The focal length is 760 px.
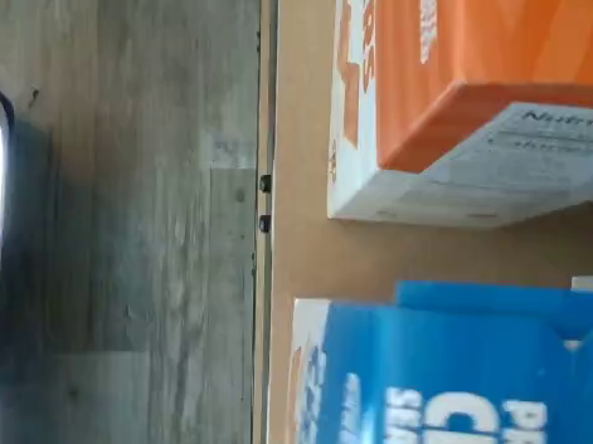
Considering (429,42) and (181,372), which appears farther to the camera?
(181,372)

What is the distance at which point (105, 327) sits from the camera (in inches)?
40.24

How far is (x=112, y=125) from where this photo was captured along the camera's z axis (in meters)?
1.052

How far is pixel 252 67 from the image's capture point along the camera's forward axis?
42.29 inches

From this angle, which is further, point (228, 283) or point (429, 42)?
point (228, 283)

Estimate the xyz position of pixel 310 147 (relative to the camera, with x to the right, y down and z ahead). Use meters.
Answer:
(0.006, -0.033, 0.331)

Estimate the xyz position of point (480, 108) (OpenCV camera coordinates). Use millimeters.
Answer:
(33, -20, 134)

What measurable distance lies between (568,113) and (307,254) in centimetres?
20.2

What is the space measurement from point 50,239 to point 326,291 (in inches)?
30.86

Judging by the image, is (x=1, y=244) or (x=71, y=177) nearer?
(x=1, y=244)

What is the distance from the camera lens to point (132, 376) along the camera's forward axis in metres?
1.017

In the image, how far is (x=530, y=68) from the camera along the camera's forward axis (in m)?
0.120

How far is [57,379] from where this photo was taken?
39.80 inches

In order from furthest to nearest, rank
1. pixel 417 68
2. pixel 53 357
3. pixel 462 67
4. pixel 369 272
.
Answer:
pixel 53 357, pixel 369 272, pixel 417 68, pixel 462 67

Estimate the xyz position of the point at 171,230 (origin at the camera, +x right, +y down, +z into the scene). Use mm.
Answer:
(-170, 12, 1042)

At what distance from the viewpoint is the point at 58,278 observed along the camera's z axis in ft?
3.364

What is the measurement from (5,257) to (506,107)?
0.988 m

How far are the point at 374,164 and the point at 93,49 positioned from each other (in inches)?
36.81

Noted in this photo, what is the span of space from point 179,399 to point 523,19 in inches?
37.60

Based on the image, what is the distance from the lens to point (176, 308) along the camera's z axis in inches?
40.58

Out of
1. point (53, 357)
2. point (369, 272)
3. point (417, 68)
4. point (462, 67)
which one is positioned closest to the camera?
point (462, 67)

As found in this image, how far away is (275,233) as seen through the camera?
12.87 inches

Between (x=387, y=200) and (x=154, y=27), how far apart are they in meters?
0.890
